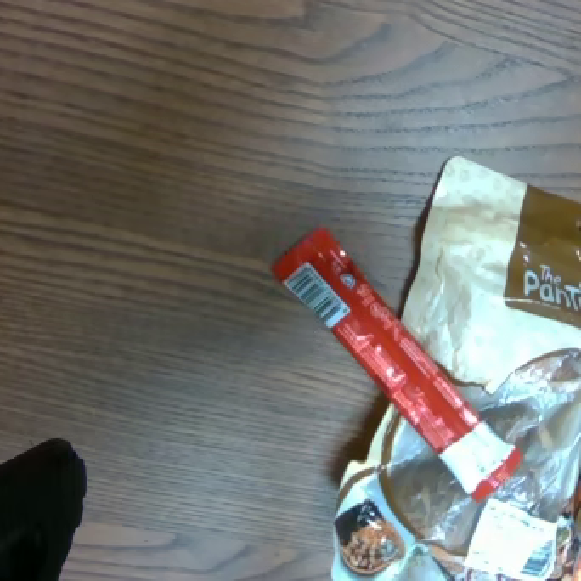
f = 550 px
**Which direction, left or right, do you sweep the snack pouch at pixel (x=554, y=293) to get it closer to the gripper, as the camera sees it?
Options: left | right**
left

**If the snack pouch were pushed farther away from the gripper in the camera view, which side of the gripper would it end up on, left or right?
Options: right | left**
right

